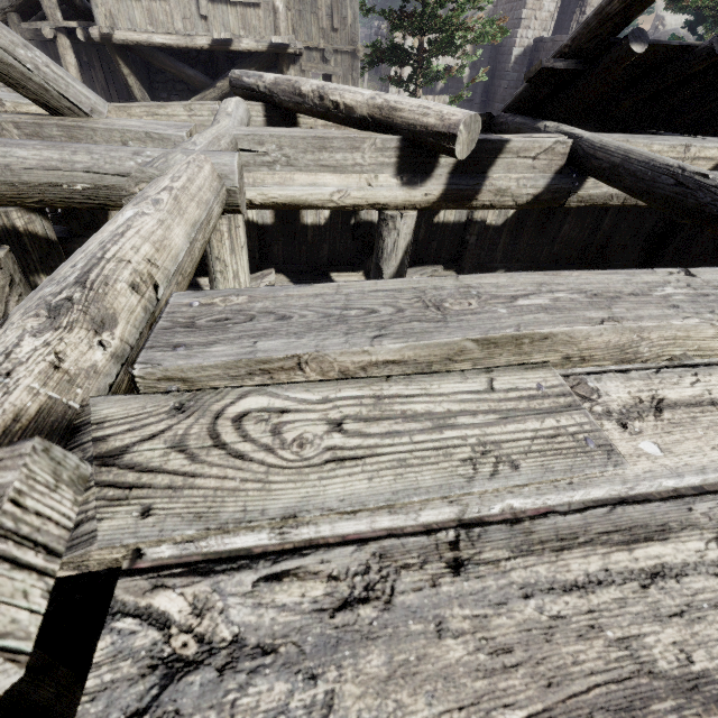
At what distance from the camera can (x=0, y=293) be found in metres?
3.18

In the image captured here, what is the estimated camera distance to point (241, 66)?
1057 cm

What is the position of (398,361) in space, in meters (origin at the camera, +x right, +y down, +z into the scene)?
(0.12, 0.01, 1.05)

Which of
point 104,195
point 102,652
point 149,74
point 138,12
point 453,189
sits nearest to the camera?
point 102,652

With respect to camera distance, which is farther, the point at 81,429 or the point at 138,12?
the point at 138,12

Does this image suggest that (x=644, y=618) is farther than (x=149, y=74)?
No

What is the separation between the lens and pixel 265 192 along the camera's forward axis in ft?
14.1

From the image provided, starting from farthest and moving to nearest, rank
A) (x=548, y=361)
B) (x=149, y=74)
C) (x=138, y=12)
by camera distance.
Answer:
(x=149, y=74), (x=138, y=12), (x=548, y=361)

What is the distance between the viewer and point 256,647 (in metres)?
0.57

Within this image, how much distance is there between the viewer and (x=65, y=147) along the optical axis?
8.42 feet

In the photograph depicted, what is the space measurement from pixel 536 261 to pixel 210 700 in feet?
32.1

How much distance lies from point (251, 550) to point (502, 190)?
525 centimetres

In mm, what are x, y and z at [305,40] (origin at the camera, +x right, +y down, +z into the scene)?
(-1735, -10354, 11688)

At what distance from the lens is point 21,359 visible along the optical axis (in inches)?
33.9

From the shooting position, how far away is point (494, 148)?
446 centimetres

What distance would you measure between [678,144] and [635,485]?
19.9 ft

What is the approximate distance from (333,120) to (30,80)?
128 inches

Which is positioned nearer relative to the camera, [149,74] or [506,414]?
[506,414]

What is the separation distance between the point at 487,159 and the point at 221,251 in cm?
360

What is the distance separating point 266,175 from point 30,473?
448cm

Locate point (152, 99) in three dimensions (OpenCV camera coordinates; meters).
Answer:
(-6.95, -8.73, 12.06)

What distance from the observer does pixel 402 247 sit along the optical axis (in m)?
5.11

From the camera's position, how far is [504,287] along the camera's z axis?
1311 millimetres
